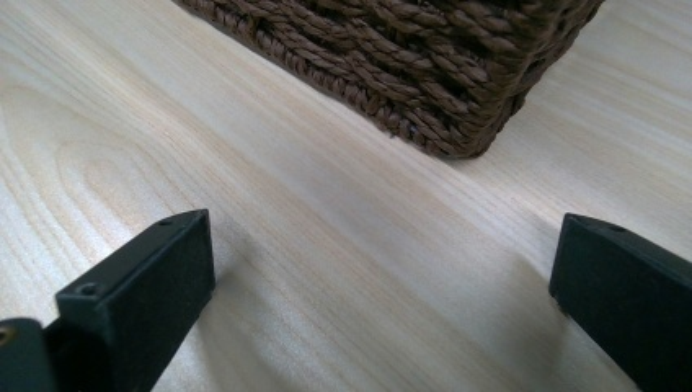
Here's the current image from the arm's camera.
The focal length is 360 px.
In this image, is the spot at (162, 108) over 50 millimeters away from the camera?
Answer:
Yes
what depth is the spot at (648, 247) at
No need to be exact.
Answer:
65 millimeters
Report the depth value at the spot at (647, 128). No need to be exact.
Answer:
121 millimeters
